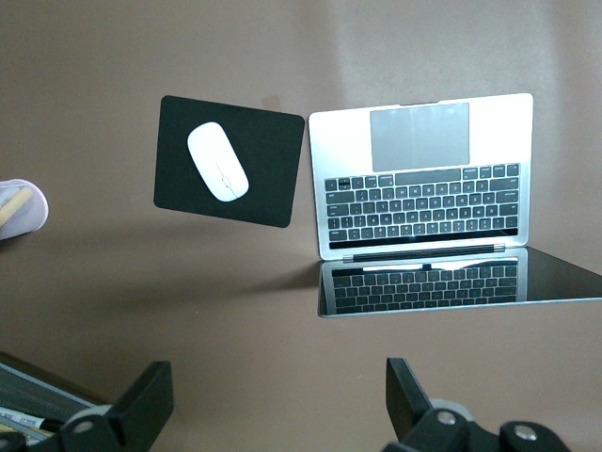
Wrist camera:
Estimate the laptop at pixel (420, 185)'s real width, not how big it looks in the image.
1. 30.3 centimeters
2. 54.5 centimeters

1

